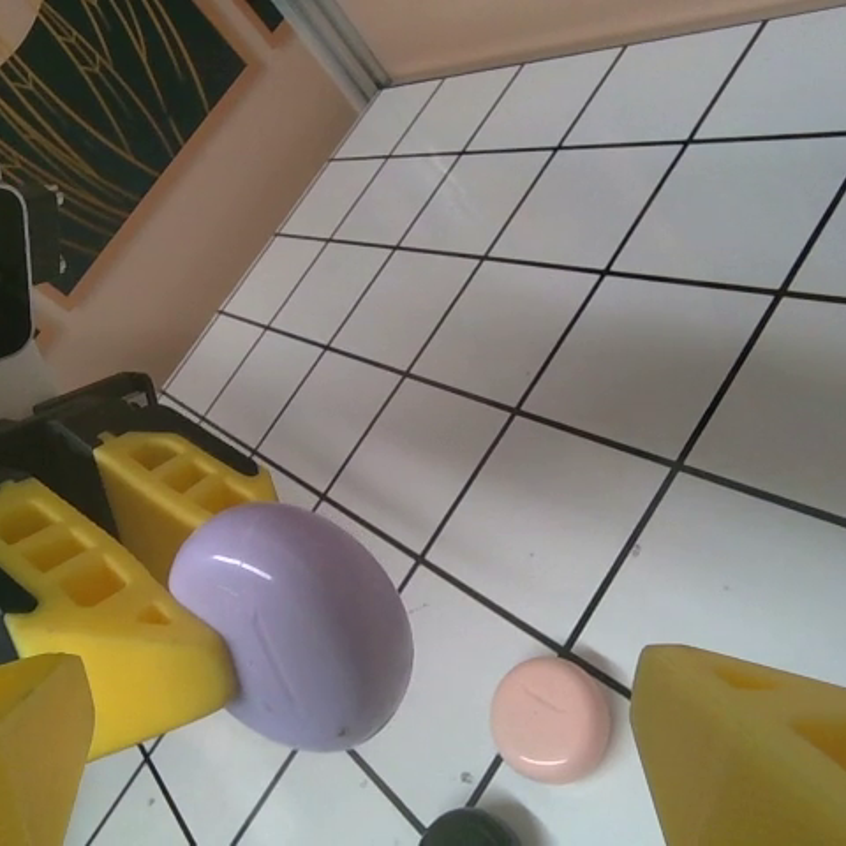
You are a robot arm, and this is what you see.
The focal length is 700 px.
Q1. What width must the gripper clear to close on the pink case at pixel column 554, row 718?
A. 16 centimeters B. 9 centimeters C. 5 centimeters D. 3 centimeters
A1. C. 5 centimeters

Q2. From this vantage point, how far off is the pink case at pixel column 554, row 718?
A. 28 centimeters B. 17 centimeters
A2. A. 28 centimeters

